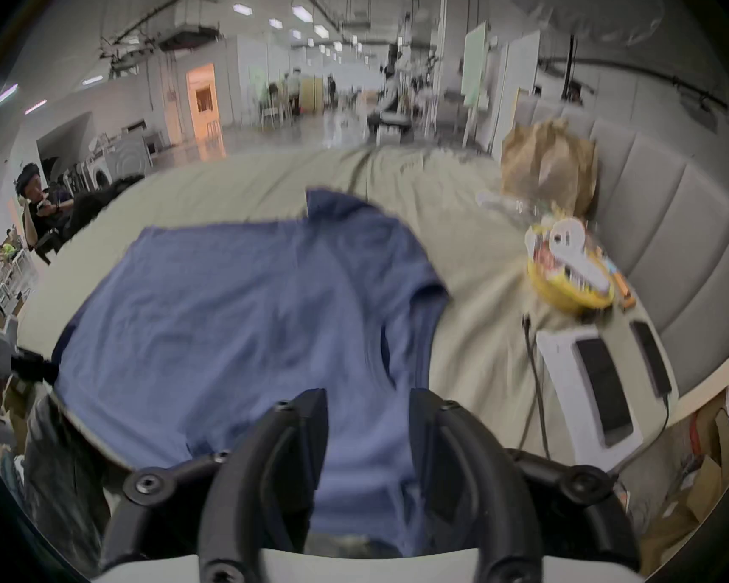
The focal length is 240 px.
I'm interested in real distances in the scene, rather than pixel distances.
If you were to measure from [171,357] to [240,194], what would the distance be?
47.3cm

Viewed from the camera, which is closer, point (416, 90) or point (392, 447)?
point (392, 447)

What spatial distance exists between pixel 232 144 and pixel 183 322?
5.106 meters

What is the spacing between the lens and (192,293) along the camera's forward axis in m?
0.308

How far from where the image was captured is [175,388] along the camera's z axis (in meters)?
0.207

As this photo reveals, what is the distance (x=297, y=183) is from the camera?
588 millimetres

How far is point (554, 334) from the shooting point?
0.262m

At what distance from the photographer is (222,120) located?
4775 mm

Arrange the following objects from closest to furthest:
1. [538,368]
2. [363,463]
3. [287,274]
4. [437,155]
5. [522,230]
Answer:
[363,463] → [538,368] → [287,274] → [522,230] → [437,155]

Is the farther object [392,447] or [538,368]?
[538,368]

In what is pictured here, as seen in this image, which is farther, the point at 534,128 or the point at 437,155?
the point at 437,155

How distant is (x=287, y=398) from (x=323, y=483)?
8.9 cm

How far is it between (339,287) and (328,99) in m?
7.089

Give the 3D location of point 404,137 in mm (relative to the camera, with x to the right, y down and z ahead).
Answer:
(605, -2365, 3183)

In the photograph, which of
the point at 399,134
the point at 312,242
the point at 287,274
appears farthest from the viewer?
the point at 399,134

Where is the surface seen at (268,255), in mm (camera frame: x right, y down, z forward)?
(-156, -59, 371)

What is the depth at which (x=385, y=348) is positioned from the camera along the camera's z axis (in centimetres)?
26.0

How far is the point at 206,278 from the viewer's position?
1.085 ft

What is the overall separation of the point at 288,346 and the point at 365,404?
107 millimetres

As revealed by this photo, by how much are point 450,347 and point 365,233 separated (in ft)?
0.794

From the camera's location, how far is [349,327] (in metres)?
0.279

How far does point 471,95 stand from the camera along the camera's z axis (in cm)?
258.7

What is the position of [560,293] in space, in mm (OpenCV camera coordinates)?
(286, 3, 275)
